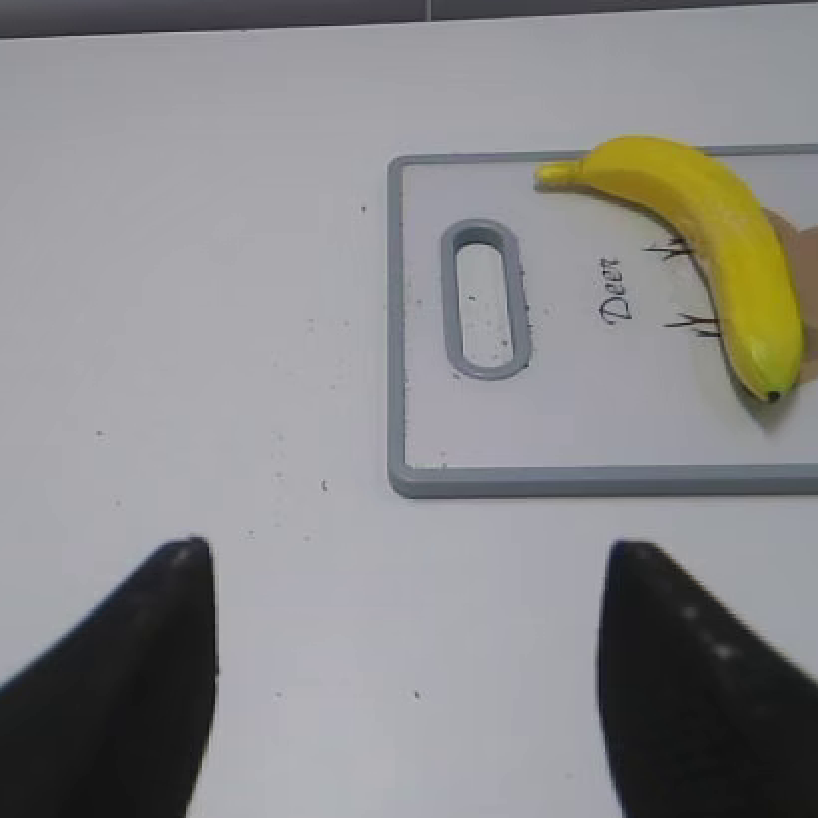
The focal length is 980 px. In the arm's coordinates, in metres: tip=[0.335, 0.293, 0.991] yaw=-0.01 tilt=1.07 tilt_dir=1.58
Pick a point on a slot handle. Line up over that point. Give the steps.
Slot handle: pixel (478, 293)
Where the gripper would land: below the picture
Offset right in the picture ≈ 0.032 m
Offset up in the picture ≈ 0.288 m
Picture right, in the arm's axes = (cos(yaw), sin(yaw)) = (cos(-0.01), sin(-0.01)) = (1.000, -0.010)
Picture up, in the arm's axes = (-sin(yaw), cos(yaw)) = (0.010, 1.000)
Move = offset right · picture right + offset up · picture up = 0.032 · (1.000, -0.010) + 0.288 · (0.010, 1.000) = (0.035, 0.288) m
Goal = tip + move = (0.335, 0.293) + (0.035, 0.288) = (0.370, 0.581) m
Distance to move = √(0.035² + 0.288²) = 0.290 m
Lined up already (within 0.02 m)? 0.290 ≥ 0.02, so no
